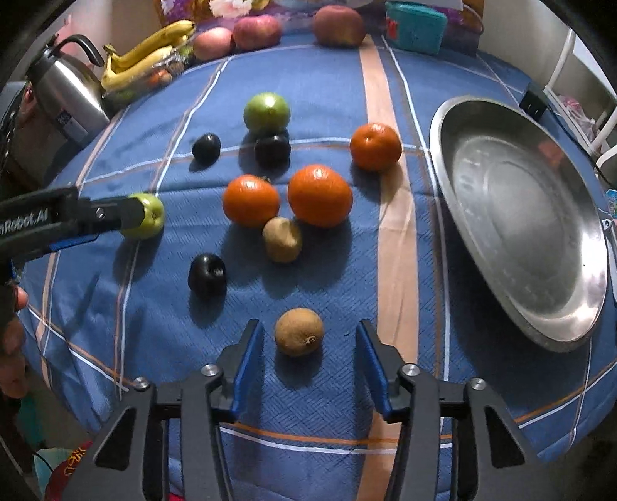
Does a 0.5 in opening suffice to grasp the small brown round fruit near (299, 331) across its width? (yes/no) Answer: No.
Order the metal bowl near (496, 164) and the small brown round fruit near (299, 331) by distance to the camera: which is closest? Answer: small brown round fruit
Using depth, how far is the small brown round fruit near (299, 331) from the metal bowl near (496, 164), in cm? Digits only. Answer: 22.0
